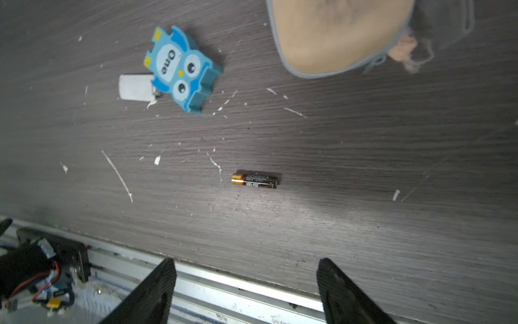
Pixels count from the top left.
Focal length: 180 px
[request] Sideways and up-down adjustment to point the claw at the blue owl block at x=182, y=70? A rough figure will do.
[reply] Left 6 cm / up 8 cm
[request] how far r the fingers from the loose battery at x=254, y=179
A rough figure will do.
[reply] 8 cm
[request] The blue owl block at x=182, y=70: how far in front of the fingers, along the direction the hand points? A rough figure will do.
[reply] 12 cm
